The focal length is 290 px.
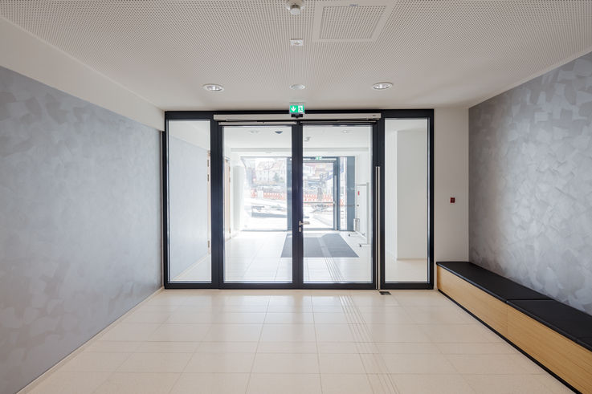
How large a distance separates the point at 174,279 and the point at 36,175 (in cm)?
307

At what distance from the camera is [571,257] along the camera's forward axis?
289 centimetres

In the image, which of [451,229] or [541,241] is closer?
[541,241]

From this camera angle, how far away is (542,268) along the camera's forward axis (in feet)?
10.6

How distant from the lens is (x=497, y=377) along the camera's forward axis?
2529mm

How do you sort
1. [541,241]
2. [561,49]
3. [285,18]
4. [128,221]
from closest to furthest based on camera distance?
[285,18] → [561,49] → [541,241] → [128,221]

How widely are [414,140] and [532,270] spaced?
3.82 m

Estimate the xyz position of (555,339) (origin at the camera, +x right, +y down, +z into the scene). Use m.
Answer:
(2.20, 1.21, 2.47)

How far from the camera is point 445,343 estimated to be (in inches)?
121

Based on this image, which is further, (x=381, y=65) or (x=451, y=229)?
(x=451, y=229)

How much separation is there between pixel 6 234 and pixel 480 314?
4.76 meters

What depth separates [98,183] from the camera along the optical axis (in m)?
3.27

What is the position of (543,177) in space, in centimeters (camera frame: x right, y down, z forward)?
(272, -21, 321)

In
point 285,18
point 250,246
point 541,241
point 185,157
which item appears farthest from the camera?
point 250,246

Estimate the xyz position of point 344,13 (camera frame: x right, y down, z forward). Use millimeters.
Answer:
(358, -1343, 2129)

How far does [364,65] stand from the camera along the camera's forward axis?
3.03 m

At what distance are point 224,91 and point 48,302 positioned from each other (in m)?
2.91

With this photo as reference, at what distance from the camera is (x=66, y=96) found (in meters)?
2.81

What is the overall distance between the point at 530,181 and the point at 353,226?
9.94 feet

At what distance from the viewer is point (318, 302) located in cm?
424

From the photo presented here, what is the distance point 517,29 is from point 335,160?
128 inches

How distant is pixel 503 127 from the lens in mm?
3826

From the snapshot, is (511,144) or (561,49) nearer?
(561,49)
